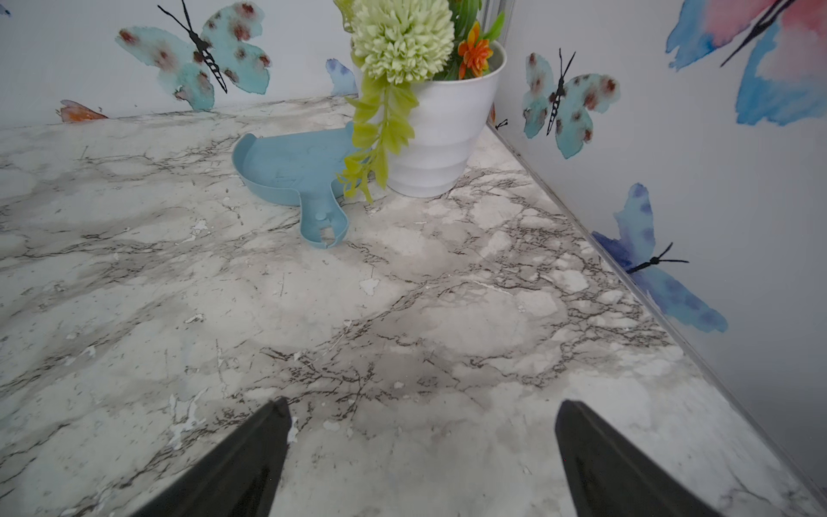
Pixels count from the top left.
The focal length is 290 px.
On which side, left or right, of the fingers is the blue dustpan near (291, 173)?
Confirmed: left.
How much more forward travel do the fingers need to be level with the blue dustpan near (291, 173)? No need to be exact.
Looks like 247 mm.
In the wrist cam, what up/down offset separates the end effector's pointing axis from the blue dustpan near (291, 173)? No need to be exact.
You need 24 mm up.
